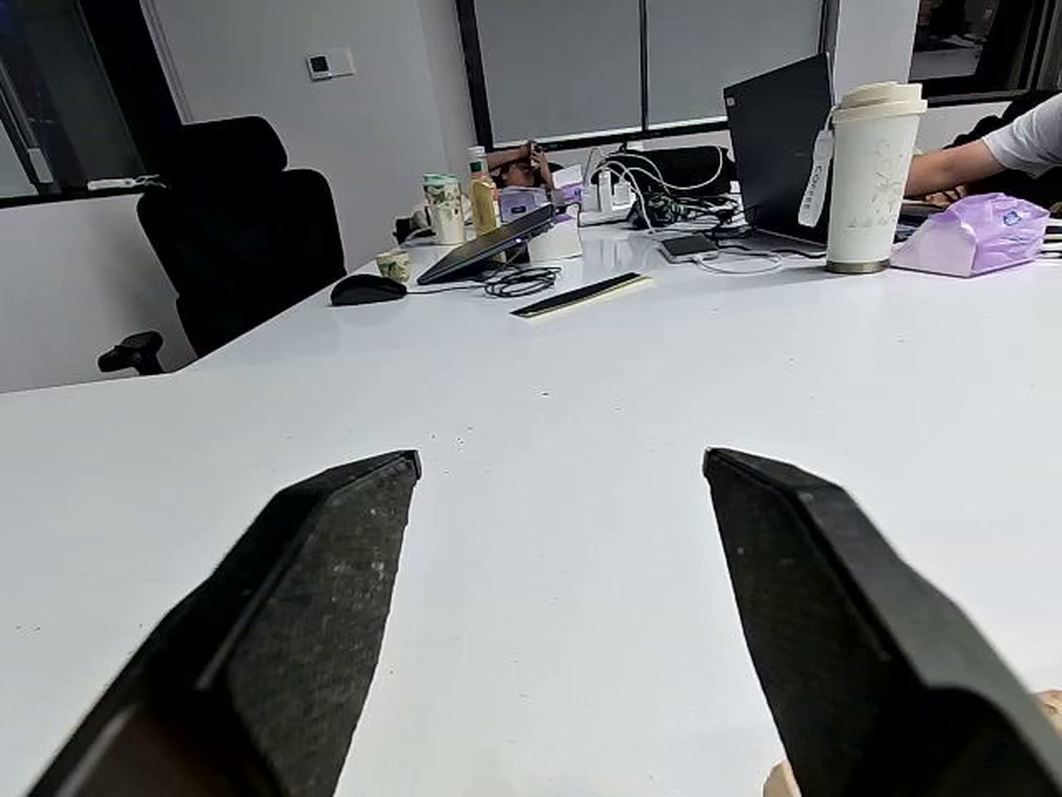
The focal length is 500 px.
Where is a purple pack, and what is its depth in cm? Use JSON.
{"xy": [986, 233], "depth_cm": 52.2}
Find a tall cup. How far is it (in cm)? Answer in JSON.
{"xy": [875, 120], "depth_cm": 50.3}
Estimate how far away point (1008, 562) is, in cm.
21.3
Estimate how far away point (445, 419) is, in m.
0.392
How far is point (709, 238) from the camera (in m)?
0.920
